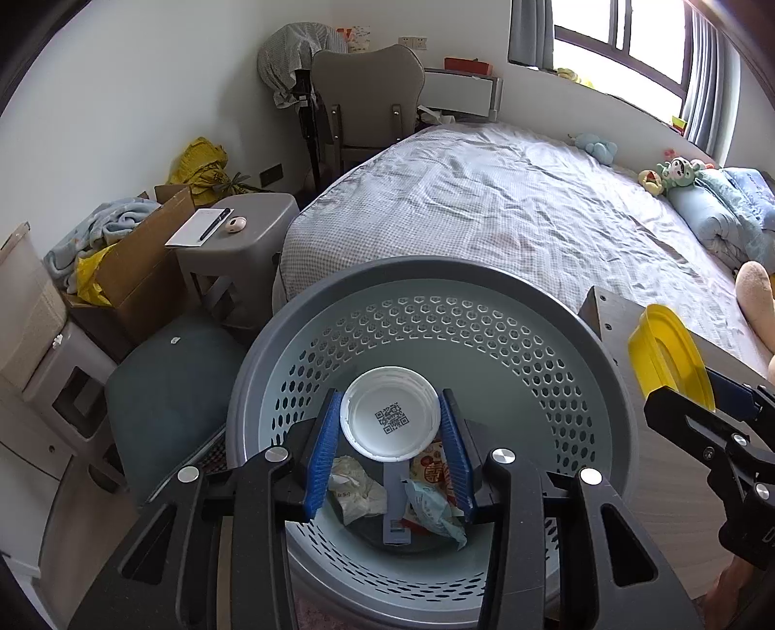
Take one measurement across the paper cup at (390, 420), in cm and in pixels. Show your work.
True size ~ 3.9 cm
Edges: (390, 366), (390, 461)
Apparent size = 461 - 366 = 95 px
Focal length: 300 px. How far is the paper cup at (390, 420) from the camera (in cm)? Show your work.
Depth = focal length * true size / apparent size = 300 * 3.9 / 95 = 12.3 cm
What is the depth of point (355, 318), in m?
0.25
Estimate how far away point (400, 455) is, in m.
0.11
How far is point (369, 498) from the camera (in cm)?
29.5
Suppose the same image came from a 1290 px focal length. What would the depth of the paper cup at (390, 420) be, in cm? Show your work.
Depth = focal length * true size / apparent size = 1290 * 3.9 / 95 = 53.0 cm
